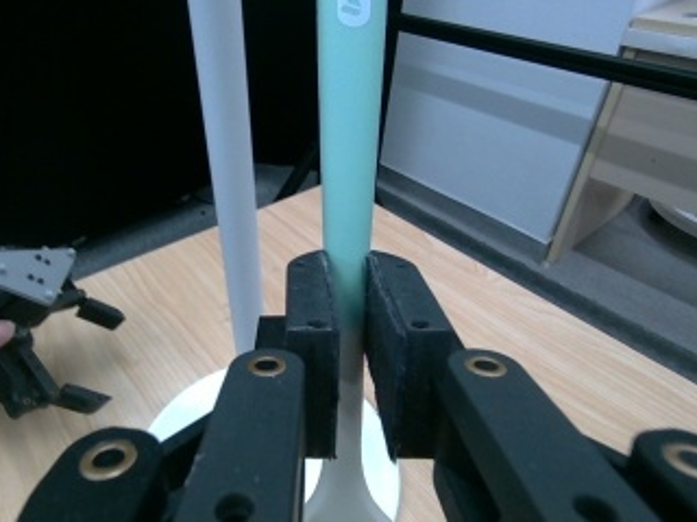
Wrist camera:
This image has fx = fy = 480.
Which one's further back, the spot at (469, 401) or the spot at (488, 153)? -> The spot at (488, 153).
I'm wondering how far the spot at (162, 235) is from the spot at (478, 379). I need it in millimetres. -> 1664 mm.
Measure how far the spot at (325, 359) and the spot at (556, 212) are from each other. I need it in millimetres. -> 1585 mm.
